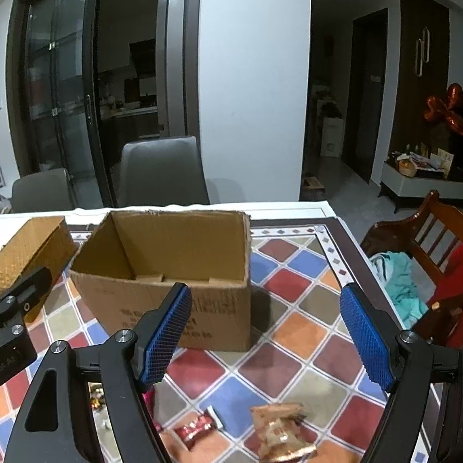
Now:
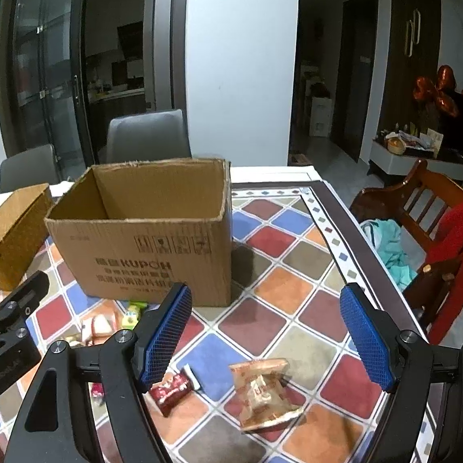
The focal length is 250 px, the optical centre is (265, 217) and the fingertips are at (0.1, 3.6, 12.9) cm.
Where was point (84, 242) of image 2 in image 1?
[109, 295]
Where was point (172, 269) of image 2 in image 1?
[197, 322]
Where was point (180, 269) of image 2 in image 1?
[204, 323]
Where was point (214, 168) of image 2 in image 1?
[234, 221]
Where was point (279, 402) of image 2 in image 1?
[294, 440]
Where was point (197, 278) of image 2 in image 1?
[220, 326]
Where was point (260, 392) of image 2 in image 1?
[278, 433]
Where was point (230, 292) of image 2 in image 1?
[250, 337]
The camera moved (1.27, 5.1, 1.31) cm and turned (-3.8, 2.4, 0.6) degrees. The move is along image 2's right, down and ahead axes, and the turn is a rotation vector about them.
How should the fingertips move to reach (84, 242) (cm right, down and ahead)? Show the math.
Match in image 1: (109, 295)
Lens distortion: too large to triangulate
Estimated depth ≈ 23.3 cm
Right of the camera ≈ -21.1 cm
Down from the camera ≈ 2.9 cm
Offset = (right, down, depth) - fingertips = (-21.1, 2.9, 23.3) - (0.1, 3.6, 12.9) = (-21.2, -0.7, 10.4) cm
Between the fingers? no
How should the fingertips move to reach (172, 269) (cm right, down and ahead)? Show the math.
Match in image 1: (197, 322)
Lens distortion: too large to triangulate
Estimated depth ≈ 26.4 cm
Right of the camera ≈ -10.5 cm
Down from the camera ≈ 5.8 cm
Offset = (right, down, depth) - fingertips = (-10.5, 5.8, 26.4) - (0.1, 3.6, 12.9) = (-10.6, 2.2, 13.5) cm
Between the fingers? no
